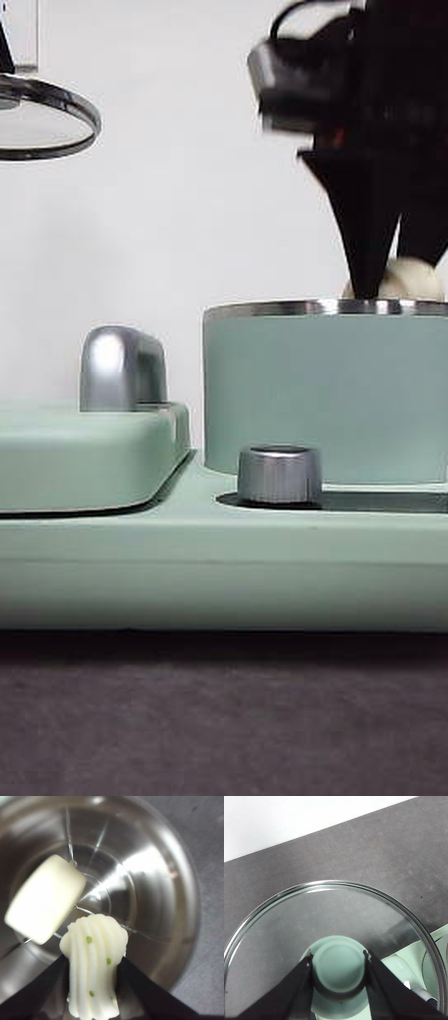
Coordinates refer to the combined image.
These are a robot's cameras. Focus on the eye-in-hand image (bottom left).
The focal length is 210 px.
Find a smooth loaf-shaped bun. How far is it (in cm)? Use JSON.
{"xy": [45, 900], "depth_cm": 13.7}
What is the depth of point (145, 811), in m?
0.123
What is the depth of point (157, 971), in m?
0.145
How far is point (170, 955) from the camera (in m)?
0.143
